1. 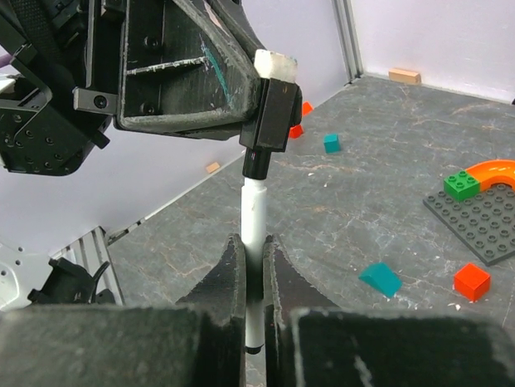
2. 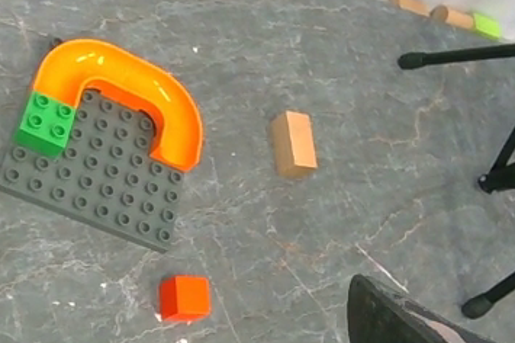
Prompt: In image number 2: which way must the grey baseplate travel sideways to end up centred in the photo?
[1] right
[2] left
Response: [1] right

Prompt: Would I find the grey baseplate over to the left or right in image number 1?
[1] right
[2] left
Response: [1] right

